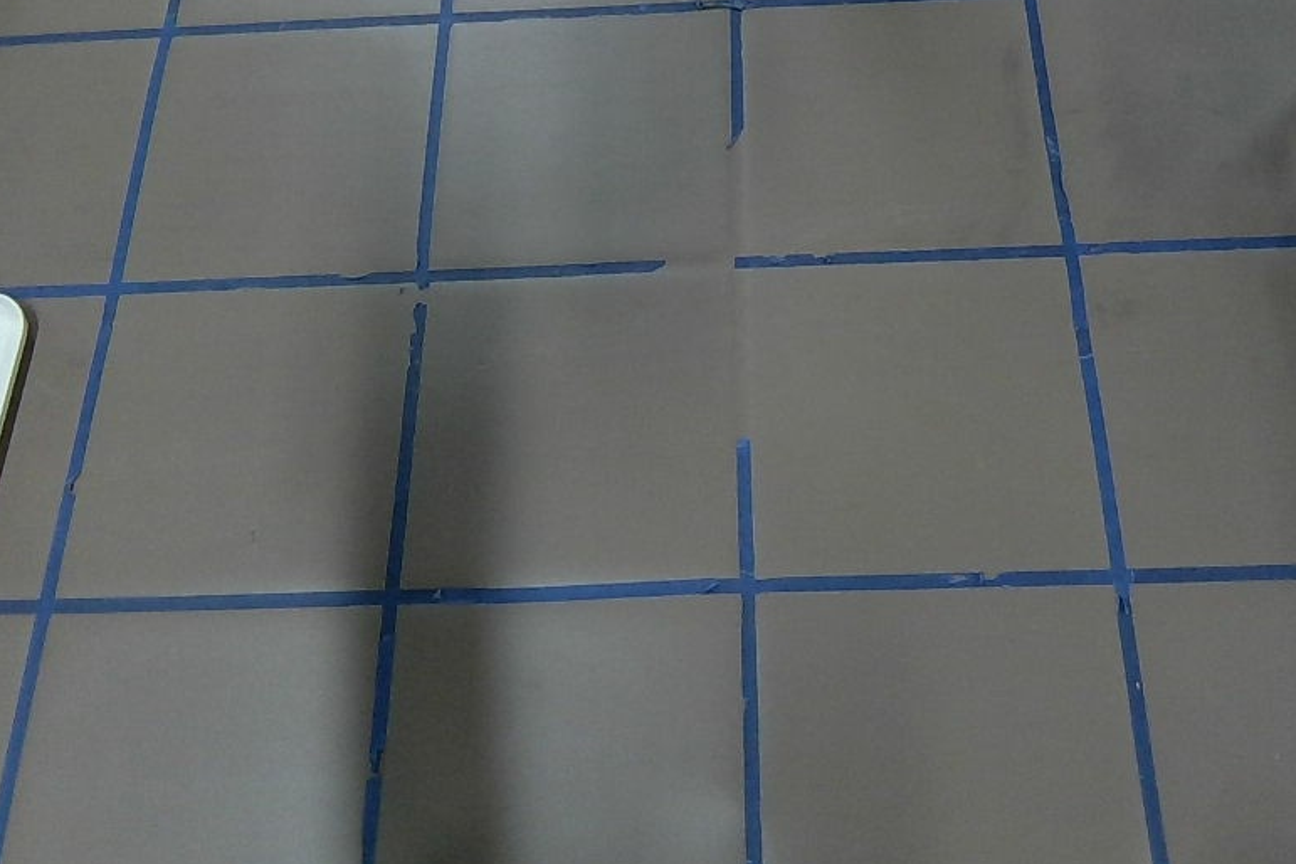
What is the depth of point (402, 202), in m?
0.919
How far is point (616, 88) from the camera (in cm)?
95.4
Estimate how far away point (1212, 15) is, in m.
0.950
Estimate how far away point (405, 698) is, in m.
0.767
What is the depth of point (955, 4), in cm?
96.7
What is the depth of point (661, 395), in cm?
84.2
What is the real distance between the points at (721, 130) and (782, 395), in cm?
22.9
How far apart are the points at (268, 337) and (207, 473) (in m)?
0.107
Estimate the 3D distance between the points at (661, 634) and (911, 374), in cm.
25.1
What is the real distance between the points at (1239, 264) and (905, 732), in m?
0.416
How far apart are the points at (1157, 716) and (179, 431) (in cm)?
69.9
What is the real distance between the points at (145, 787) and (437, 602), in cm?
21.1
